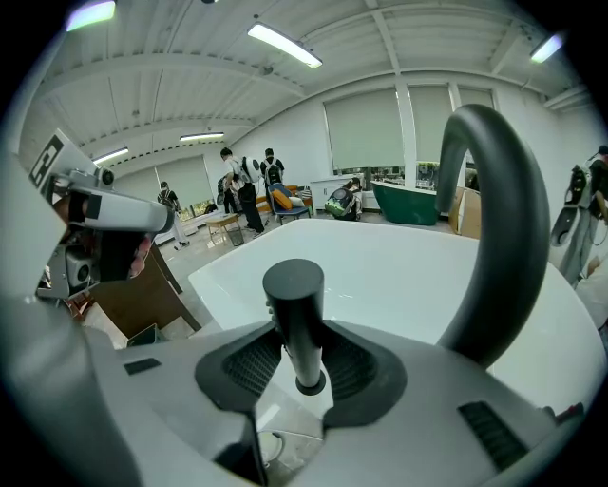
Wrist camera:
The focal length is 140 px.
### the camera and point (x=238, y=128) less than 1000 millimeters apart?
no

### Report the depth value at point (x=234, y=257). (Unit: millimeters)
603 millimeters

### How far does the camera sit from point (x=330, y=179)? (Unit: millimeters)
2534 millimeters

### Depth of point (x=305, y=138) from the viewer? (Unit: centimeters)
285.5 centimeters

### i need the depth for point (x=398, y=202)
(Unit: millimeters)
1889 millimeters

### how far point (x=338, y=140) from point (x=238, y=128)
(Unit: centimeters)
315.2 centimeters

